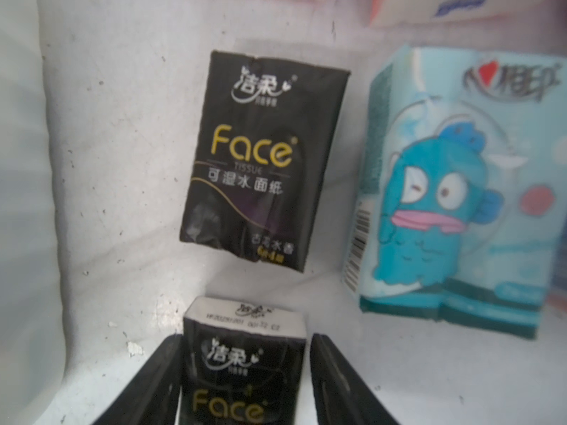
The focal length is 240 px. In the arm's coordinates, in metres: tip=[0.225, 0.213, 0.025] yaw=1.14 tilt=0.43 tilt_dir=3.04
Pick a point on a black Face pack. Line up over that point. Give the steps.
Black Face pack: pixel (244, 367)
Where the gripper would land: (250, 348)
Error right in the image ≈ 0.000 m
Error up in the image ≈ 0.000 m
Image right, in the arm's axes = (cos(yaw), sin(yaw)) = (cos(1.14), sin(1.14)) = (0.418, 0.909)
Image up, in the arm's axes = (-sin(yaw), cos(yaw)) = (-0.909, 0.418)
Move = error right · image right + error up · image up = 0.000 · (0.418, 0.909) + 0.000 · (-0.909, 0.418) = (0.000, 0.000) m
Target = tip + move = (0.225, 0.213) + (0.000, 0.000) = (0.225, 0.213) m
Distance to move = √(0.000² + 0.000²) = 0.000 m
Lined up already (within 0.02 m)? 0.000 < 0.02, so yes
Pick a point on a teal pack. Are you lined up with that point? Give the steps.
Teal pack: pixel (461, 191)
Where the gripper would land: (250, 348)
Error right in the image ≈ 0.060 m
Error up in the image ≈ 0.058 m
Image right, in the arm's axes = (cos(yaw), sin(yaw)) = (cos(1.14), sin(1.14)) = (0.418, 0.909)
Image up, in the arm's axes = (-sin(yaw), cos(yaw)) = (-0.909, 0.418)
Move = error right · image right + error up · image up = 0.060 · (0.418, 0.909) + 0.058 · (-0.909, 0.418) = (-0.028, 0.079) m
Target = tip + move = (0.225, 0.213) + (-0.028, 0.079) = (0.197, 0.292) m
Distance to move = √((-0.028)² + 0.079²) = 0.084 m
Lined up (within 0.02 m)? 0.084 ≥ 0.02, so no
